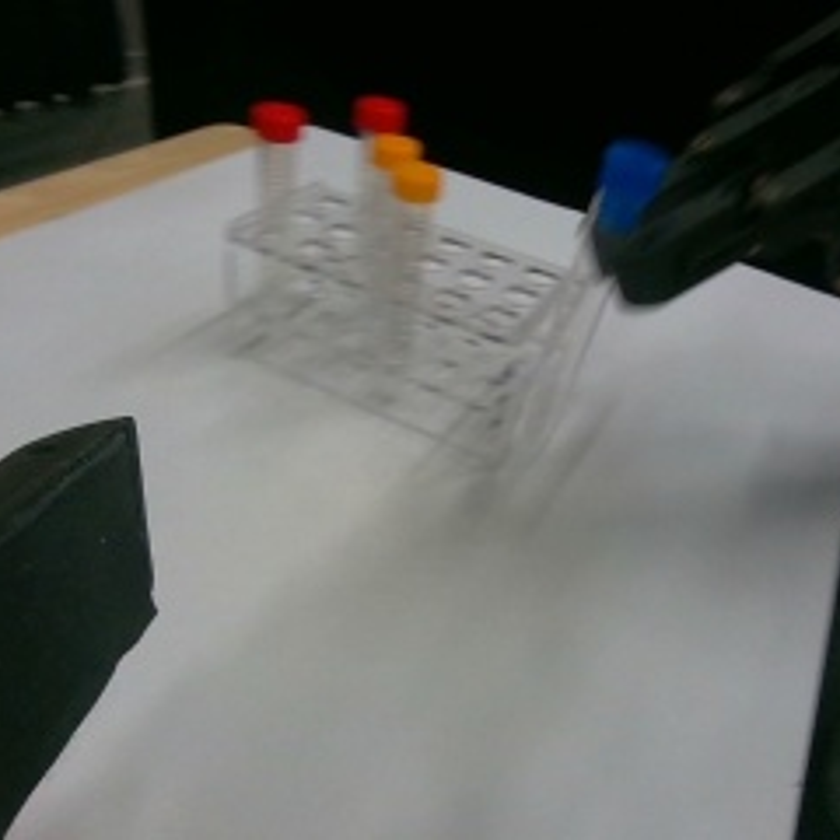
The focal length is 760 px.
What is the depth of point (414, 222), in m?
0.32
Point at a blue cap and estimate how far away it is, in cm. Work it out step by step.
Pixel: (638, 162)
Edges: (607, 228), (644, 141)
Apparent size = √((644 - 607)² + (228 - 141)²) = 95 px
Real size ≈ 2.5 cm
Depth = focal length · real size / apparent size = 760 · 2.5 / 95 = 20.0 cm
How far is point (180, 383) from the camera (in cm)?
37.8
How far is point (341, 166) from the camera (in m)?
0.63
